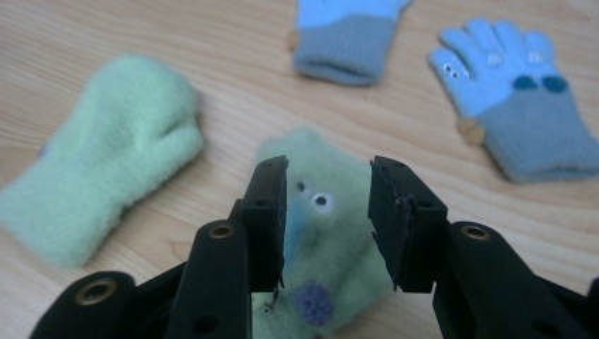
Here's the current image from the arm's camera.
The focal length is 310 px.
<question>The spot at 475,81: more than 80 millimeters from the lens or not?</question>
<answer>yes</answer>
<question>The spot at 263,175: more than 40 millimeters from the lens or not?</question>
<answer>yes</answer>
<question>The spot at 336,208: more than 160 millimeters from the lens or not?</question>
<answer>no</answer>
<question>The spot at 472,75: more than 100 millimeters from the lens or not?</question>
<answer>yes</answer>
